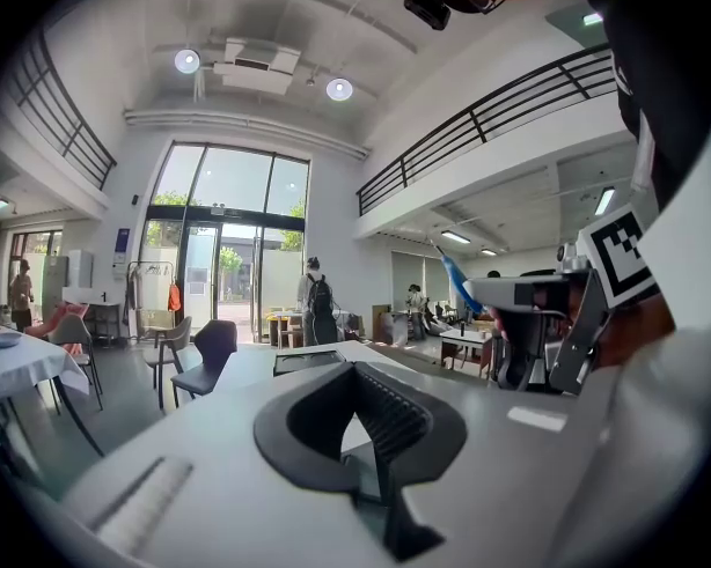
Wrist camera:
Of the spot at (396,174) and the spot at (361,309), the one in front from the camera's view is the spot at (396,174).
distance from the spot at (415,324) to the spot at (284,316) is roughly 3.22 m
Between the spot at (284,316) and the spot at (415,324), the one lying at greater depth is the spot at (415,324).
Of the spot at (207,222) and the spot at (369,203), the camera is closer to the spot at (207,222).
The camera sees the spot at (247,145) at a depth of 2.98 m.
